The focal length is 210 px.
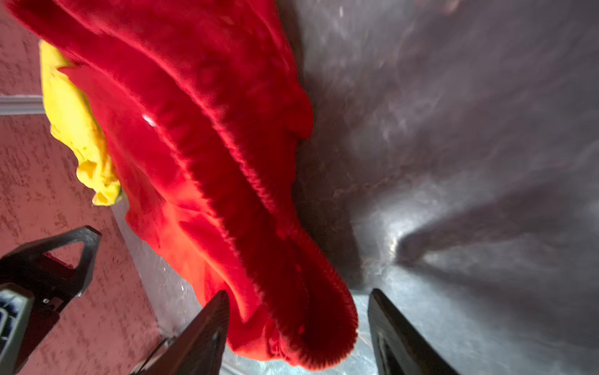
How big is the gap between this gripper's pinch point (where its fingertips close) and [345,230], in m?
0.04

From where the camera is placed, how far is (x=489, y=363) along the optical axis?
8.9 cm

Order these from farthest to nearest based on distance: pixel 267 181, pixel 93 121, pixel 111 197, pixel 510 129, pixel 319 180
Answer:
pixel 111 197
pixel 93 121
pixel 319 180
pixel 267 181
pixel 510 129

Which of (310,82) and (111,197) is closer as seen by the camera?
(310,82)

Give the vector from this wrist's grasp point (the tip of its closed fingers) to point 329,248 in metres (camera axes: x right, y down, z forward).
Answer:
(0.022, -0.012, 0.035)

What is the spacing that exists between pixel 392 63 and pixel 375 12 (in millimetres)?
20

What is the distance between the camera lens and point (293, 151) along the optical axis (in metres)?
0.12

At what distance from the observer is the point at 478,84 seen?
2.74 inches

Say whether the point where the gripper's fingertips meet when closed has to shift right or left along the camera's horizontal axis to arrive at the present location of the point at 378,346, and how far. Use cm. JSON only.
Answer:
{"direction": "right", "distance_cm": 3.3}

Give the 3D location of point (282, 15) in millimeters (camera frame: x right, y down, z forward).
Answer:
(-7, -80, 108)

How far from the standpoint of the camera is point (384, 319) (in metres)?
0.07

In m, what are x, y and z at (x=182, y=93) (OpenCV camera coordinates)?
(-0.047, -0.034, 0.086)

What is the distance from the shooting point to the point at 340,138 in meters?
0.11

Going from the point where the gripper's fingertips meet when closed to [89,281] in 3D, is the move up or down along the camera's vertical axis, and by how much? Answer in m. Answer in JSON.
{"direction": "down", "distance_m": 0.043}

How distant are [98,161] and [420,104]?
1.857 feet

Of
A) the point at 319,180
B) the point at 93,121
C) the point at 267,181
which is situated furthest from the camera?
the point at 93,121

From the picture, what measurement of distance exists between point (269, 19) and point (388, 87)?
61mm

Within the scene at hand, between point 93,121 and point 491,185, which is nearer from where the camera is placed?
point 491,185

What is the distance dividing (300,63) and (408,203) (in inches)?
3.28

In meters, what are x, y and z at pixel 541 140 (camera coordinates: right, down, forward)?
(0.075, -0.012, 0.064)

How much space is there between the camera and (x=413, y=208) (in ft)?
0.30

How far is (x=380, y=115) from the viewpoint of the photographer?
91 mm

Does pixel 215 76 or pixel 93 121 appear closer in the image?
pixel 215 76

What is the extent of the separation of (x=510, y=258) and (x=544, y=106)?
4.9cm

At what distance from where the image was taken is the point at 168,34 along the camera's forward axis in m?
0.08

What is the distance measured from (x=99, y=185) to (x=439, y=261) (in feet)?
1.95

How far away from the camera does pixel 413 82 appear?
0.08m
